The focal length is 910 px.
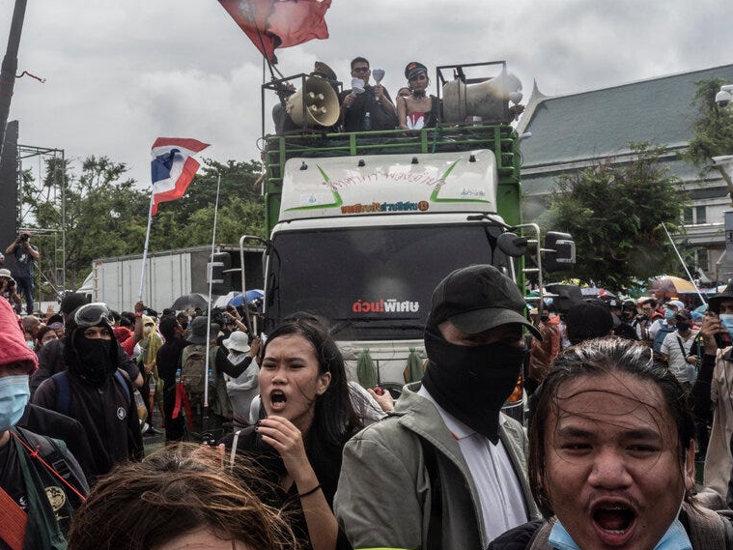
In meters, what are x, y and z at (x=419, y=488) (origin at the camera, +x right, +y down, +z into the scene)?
(0.13, 0.53, 2.31)

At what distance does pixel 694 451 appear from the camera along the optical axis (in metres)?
1.92

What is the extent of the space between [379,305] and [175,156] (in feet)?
21.2

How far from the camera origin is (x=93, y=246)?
3963 cm

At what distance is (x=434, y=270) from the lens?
7577 millimetres

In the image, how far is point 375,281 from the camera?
7.65 metres

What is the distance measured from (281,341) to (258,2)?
9283 mm

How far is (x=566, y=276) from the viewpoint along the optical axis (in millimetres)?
31358

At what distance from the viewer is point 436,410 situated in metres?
2.49

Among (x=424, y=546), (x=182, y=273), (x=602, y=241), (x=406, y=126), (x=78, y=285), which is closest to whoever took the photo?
(x=424, y=546)

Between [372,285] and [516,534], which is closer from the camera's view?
[516,534]

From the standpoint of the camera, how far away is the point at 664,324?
14865mm

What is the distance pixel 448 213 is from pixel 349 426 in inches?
190

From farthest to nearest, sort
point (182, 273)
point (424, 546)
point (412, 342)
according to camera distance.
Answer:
1. point (182, 273)
2. point (412, 342)
3. point (424, 546)

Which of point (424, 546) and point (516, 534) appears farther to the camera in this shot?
point (424, 546)

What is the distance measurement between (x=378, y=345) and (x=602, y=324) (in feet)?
6.49

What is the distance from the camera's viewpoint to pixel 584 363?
1.93 metres

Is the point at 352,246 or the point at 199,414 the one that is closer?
the point at 352,246

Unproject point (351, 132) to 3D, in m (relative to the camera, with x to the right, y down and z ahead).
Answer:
(-0.15, -1.40, 9.01)

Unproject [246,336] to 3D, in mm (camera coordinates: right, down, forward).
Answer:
(-1192, 615, 9052)

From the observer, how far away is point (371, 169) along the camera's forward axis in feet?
27.7

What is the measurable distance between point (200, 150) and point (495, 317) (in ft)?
36.2

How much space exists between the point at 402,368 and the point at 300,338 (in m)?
3.94
